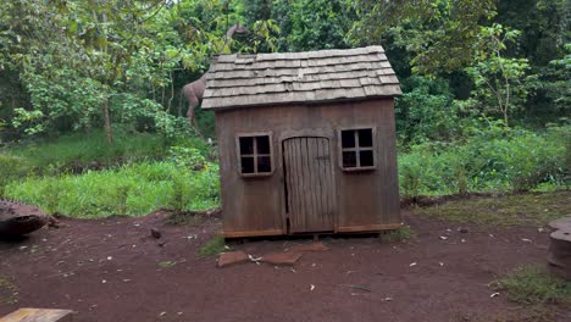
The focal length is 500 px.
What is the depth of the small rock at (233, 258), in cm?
636.7
